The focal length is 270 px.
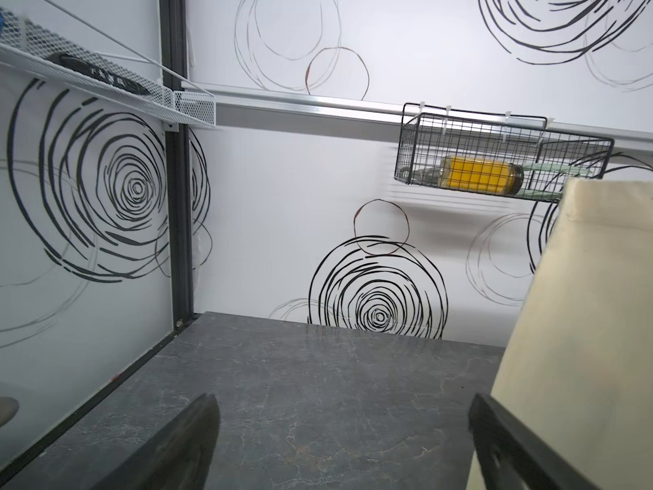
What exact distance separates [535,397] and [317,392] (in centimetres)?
29.0

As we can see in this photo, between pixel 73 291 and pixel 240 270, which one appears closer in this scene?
pixel 73 291

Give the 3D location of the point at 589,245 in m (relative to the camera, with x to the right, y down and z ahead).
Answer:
(0.173, 0.000, 0.168)

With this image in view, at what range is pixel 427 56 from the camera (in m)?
0.507

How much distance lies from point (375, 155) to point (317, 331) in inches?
14.10

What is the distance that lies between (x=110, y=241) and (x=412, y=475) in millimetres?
517

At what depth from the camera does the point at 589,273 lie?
0.166 meters

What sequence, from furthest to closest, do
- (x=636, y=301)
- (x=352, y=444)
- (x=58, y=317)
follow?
(x=58, y=317), (x=352, y=444), (x=636, y=301)

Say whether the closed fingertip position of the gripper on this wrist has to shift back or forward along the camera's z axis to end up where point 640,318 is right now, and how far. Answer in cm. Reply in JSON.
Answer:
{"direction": "forward", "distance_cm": 4.7}

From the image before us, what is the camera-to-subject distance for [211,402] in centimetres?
9.3

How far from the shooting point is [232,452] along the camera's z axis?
0.310m

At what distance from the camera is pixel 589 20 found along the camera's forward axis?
1.516 feet

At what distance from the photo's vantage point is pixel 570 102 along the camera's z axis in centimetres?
48.9

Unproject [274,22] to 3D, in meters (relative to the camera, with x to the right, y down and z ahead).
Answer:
(-0.095, -0.390, 0.527)

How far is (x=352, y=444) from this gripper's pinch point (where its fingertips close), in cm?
29.0

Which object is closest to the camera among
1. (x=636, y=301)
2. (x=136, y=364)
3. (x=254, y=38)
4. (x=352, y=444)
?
(x=636, y=301)

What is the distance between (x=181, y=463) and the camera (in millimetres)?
76

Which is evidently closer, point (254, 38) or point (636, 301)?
point (636, 301)

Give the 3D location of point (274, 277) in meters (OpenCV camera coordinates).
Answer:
(-0.114, 0.070, 0.626)

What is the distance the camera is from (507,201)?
545mm

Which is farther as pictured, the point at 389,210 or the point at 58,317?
the point at 389,210

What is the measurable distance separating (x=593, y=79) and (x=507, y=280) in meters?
0.388

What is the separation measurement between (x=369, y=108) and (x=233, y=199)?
0.335 meters

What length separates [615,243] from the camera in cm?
15.7

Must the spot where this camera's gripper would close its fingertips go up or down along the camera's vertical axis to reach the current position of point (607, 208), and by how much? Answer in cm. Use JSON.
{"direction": "up", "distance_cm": 7.3}

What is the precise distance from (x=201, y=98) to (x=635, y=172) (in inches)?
33.02

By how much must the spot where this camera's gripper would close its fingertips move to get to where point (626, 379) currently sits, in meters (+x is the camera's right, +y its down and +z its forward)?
(0.165, 0.020, 0.049)
